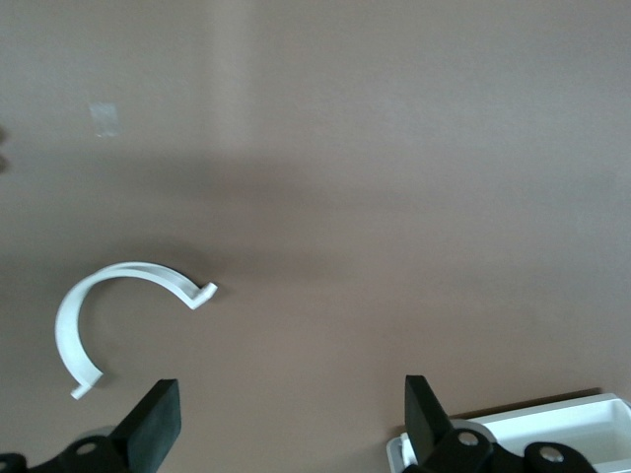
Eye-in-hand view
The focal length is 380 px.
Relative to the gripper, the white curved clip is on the left.
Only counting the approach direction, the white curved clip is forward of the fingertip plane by 223mm.
